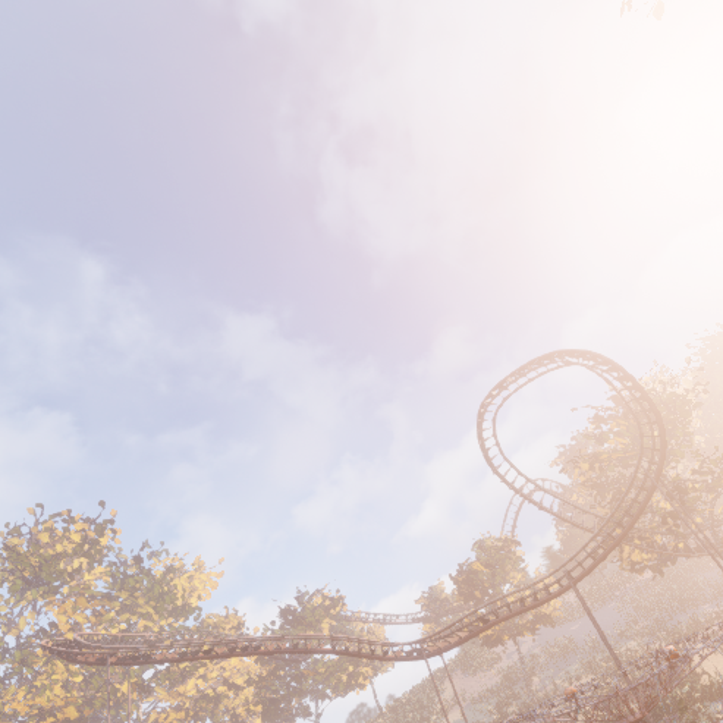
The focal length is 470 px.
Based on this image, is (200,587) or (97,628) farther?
(200,587)

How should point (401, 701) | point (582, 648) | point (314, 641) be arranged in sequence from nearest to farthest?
point (582, 648) < point (314, 641) < point (401, 701)

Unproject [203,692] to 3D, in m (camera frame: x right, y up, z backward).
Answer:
(-18.86, -39.98, -55.37)

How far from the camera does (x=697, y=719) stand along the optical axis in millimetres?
22781

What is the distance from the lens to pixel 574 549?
72.0m

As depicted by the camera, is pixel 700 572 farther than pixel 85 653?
Yes

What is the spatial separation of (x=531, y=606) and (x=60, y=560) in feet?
194

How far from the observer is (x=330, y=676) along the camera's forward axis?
53.6 meters

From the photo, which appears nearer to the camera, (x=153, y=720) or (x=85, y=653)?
(x=85, y=653)

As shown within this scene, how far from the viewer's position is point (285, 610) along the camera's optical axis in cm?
6126

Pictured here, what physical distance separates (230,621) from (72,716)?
1986 centimetres

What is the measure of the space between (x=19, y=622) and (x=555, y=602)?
5947cm

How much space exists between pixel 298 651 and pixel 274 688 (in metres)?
27.0

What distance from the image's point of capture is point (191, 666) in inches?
2119

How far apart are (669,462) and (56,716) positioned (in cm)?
6283

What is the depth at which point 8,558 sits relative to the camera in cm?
5660

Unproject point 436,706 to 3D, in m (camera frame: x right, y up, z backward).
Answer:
(9.90, -44.91, -57.91)

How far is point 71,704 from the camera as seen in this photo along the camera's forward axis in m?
46.6

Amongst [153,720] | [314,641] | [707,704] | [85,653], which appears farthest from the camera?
[153,720]

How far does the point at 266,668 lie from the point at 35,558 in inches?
1222

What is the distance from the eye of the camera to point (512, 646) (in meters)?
67.4

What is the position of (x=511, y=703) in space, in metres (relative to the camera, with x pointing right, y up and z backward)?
(16.02, -36.34, -46.81)

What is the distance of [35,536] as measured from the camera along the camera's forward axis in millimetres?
61450
